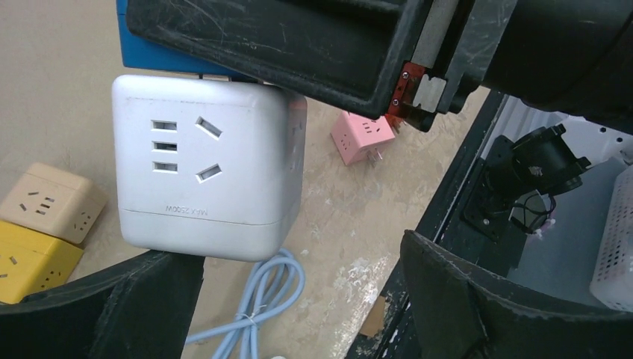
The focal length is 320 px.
Operator: Which side of the image has the white plastic cube socket near (210, 134) in it, left or right?
A: right
B: left
Robot: B
Operator: Which image half, left or right, should the arm drop a lid in so it shares a side with the white plastic cube socket near (210, 134)?
A: left
B: right
Robot: A
Operator: In photo terms, if a rope tied to the yellow cube near (38, 257) is pulled rightwards, does the yellow cube near (38, 257) move toward the centre or away from the centre?
A: away from the centre
B: toward the centre
Robot: B
Operator: A curtain is lowered over the photo from its top edge. Which of the yellow cube near (38, 257) or the white plastic cube socket near (210, 134) gets covered first?
A: the yellow cube
B: the white plastic cube socket
Robot: B
